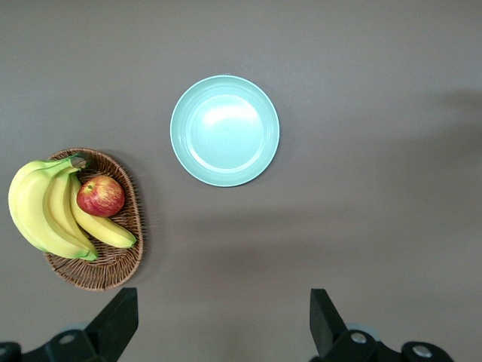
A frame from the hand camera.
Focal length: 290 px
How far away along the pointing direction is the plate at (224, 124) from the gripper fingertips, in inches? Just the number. 15.4
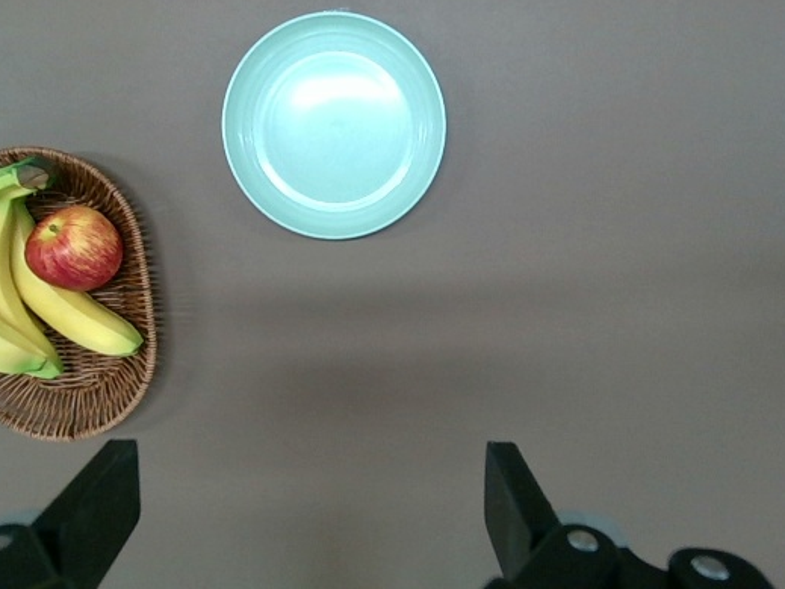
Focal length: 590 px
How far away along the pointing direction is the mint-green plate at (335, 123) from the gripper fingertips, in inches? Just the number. 15.0
